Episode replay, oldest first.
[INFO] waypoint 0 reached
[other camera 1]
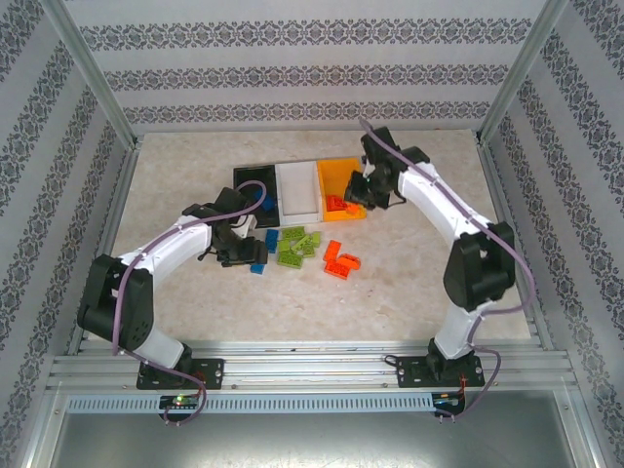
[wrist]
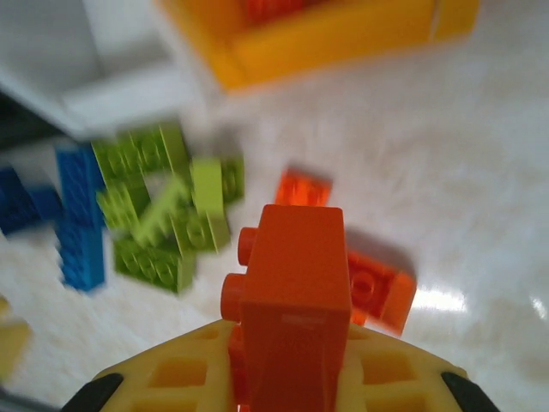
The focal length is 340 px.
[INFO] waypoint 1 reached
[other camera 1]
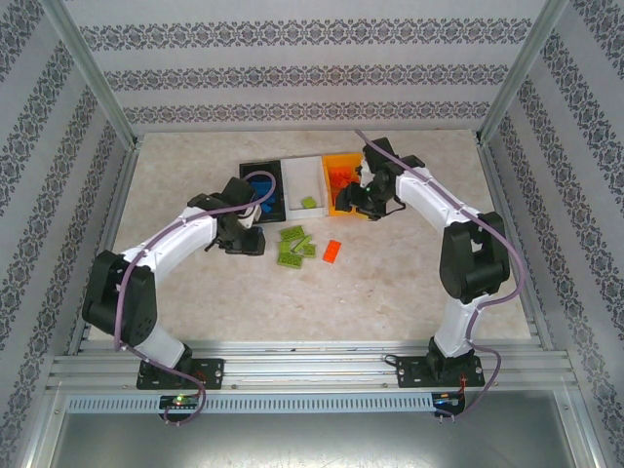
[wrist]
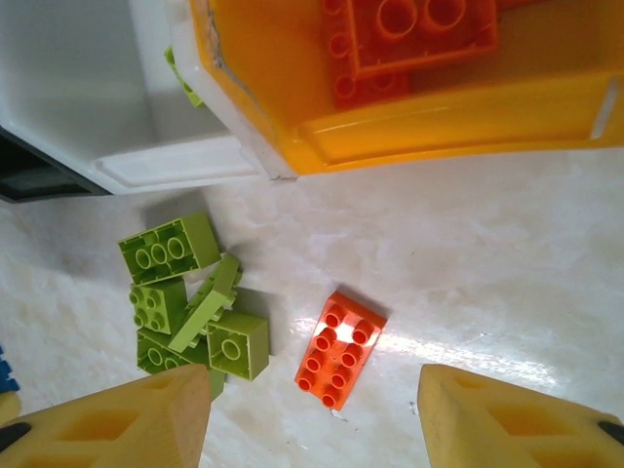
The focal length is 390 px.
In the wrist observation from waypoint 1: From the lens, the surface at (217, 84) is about 11.8 centimetres away.
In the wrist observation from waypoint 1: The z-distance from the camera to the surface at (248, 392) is 26.1 centimetres.
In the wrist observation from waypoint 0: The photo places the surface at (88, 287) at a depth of 29.1 centimetres.
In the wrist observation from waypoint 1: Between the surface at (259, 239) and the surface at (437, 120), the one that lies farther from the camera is the surface at (259, 239).
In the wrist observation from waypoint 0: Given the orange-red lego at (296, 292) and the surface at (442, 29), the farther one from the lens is the surface at (442, 29).
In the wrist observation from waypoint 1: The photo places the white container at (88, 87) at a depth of 19.6 centimetres.
